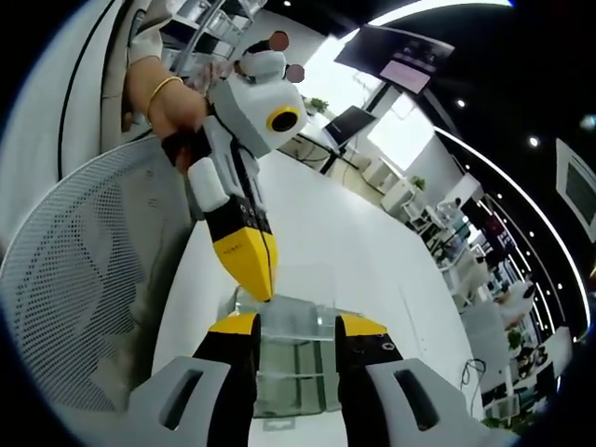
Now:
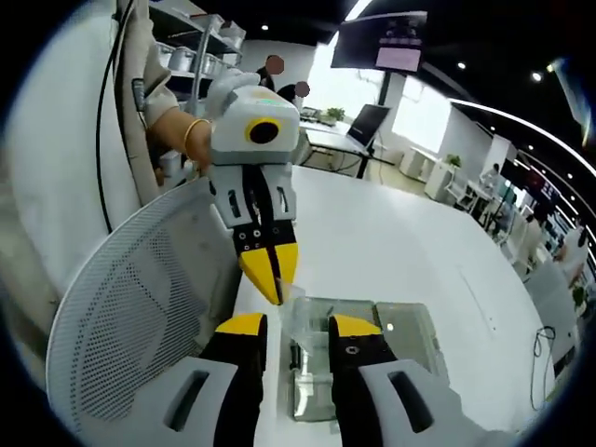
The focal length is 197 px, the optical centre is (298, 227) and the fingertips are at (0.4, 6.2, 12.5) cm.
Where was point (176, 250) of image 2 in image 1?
[123, 210]
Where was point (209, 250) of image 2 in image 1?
[158, 214]
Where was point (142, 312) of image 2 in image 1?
[80, 275]
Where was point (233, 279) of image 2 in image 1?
[175, 251]
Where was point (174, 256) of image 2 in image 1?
[121, 217]
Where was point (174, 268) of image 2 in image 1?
[119, 231]
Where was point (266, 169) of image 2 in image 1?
[244, 150]
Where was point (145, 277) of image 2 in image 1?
[87, 236]
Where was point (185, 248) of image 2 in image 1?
[134, 209]
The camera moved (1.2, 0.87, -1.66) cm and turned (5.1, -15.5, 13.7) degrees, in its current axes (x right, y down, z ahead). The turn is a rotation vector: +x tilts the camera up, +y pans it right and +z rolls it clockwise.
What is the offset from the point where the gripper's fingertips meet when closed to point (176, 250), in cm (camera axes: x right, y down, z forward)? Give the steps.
Same point in image 1: (123, 210)
Lens distortion: too large to triangulate
Estimated depth ≈ 21.4 cm
Right of the camera ≈ -15.5 cm
Down from the camera ≈ 2.8 cm
Offset = (right, down, depth) - fingertips = (-15.5, 2.8, 21.4) - (0.4, 6.2, 12.5) = (-15.9, -3.4, 8.9) cm
Is that point where the fingertips would close? no
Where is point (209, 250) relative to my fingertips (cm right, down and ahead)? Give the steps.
Same point in image 1: (158, 214)
Lens distortion: too large to triangulate
Estimated depth ≈ 27.0 cm
Right of the camera ≈ -13.1 cm
Down from the camera ≈ 3.3 cm
Offset = (right, down, depth) - fingertips = (-13.1, 3.3, 27.0) - (0.4, 6.2, 12.5) = (-13.5, -2.9, 14.5) cm
Is that point where the fingertips would close? no
